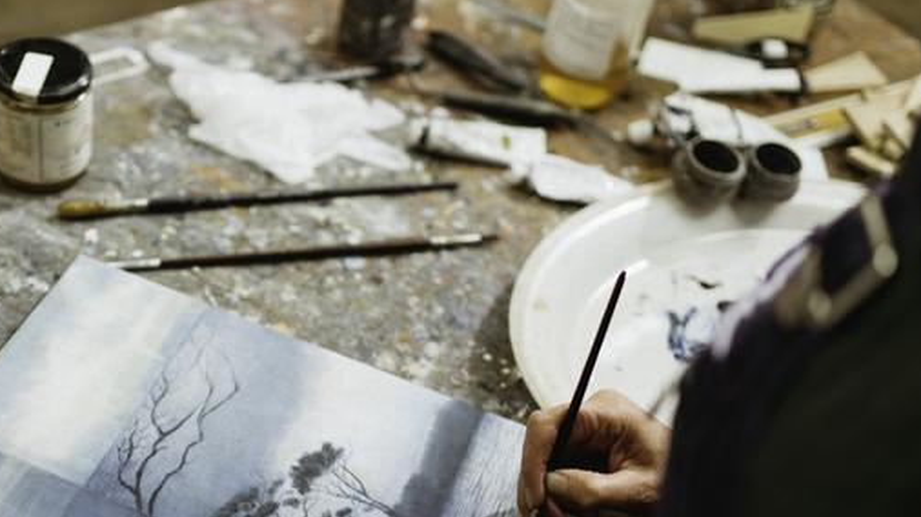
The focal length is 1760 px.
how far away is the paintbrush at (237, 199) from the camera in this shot 1.031 m, roughly.
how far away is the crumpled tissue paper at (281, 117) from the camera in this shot 1.091 m, roughly.
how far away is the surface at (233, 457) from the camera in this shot 0.889 m, roughly.
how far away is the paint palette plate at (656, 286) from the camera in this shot 1.048 m, roughly.
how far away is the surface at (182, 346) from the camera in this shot 0.934 m, roughly.
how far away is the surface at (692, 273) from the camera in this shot 1.058 m, roughly.
